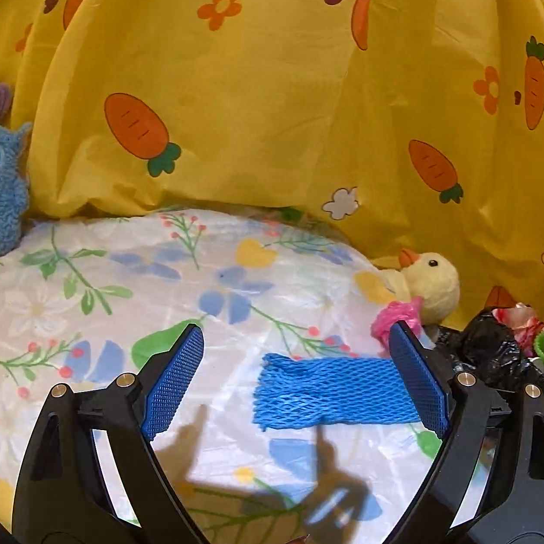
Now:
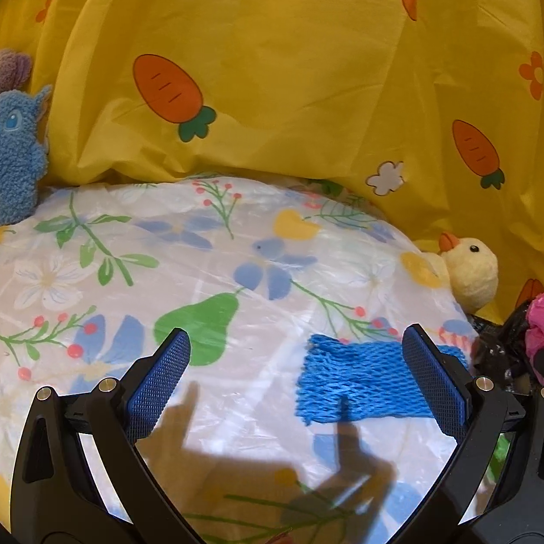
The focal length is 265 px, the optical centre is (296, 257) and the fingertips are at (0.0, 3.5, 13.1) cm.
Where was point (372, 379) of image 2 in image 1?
[320, 391]
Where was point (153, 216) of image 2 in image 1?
[126, 249]
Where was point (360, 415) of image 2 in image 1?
[309, 422]
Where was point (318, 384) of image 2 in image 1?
[271, 396]
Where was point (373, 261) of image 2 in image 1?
[326, 283]
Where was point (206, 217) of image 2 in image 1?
[174, 249]
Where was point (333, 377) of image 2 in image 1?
[284, 389]
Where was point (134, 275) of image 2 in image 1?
[112, 305]
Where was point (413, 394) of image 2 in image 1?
[361, 403]
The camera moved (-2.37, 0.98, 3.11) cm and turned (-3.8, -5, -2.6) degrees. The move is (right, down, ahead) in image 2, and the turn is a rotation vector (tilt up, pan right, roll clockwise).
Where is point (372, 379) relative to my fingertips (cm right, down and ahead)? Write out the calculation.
Same point in image 1: (320, 391)
Lens distortion: too large to triangulate
Estimated depth ≈ 17.7 cm
Right of the camera ≈ 5.7 cm
Down from the camera ≈ 9.1 cm
From the fingertips = (right, down, depth) - fingertips = (5.7, 9.1, 17.7) - (0.0, 3.5, 13.1) = (5.7, 5.6, 4.6) cm
Would the fingertips close on that exact spot? no
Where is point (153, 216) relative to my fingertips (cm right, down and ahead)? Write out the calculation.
Same point in image 1: (126, 249)
Lens distortion: too large to triangulate
Estimated depth ≈ 29.2 cm
Right of the camera ≈ -17.7 cm
Down from the camera ≈ -5.1 cm
From the fingertips = (right, down, depth) - fingertips = (-17.7, -5.1, 29.2) - (0.0, 3.5, 13.1) = (-17.7, -8.6, 16.1) cm
Would the fingertips close on that exact spot? no
